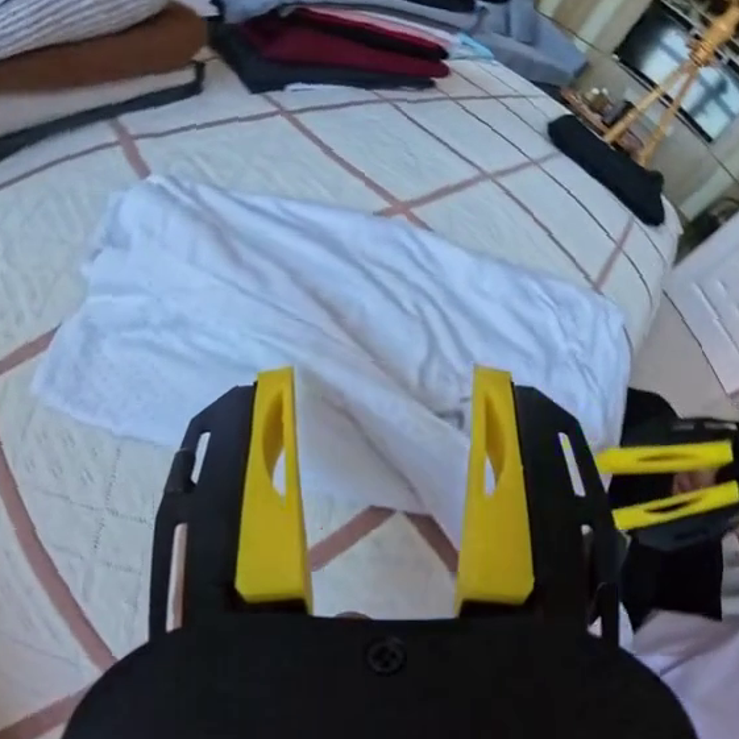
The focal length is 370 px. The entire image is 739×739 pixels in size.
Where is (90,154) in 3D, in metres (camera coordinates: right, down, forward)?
(-0.268, -0.207, 0.258)

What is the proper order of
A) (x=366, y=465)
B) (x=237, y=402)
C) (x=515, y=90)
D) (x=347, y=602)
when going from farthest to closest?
1. (x=515, y=90)
2. (x=366, y=465)
3. (x=347, y=602)
4. (x=237, y=402)

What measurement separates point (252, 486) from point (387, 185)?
0.350 m

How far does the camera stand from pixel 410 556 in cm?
20.3

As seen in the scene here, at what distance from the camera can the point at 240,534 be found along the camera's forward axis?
0.229ft

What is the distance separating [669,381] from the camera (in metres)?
1.476

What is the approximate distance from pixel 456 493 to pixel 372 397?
0.084m

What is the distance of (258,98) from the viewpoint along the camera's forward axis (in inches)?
14.83

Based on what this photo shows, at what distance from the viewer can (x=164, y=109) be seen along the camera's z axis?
31.6 centimetres

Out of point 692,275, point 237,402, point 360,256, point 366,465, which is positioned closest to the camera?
point 237,402

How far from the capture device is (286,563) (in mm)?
65

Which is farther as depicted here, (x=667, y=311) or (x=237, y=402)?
(x=667, y=311)

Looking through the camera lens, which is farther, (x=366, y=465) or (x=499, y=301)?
(x=499, y=301)

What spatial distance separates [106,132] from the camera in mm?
276

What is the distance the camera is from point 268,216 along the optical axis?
0.274 metres

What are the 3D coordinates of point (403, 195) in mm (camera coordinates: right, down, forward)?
(35, -176, 350)

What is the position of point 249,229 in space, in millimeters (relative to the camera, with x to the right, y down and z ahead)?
(-91, -107, 263)

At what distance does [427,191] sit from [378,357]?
0.224 m

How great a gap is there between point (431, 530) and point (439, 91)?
27.75 inches

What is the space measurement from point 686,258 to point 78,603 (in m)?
2.664

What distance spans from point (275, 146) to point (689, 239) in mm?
3131

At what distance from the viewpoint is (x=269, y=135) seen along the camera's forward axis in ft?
1.118

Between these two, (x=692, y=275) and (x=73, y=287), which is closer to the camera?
(x=73, y=287)
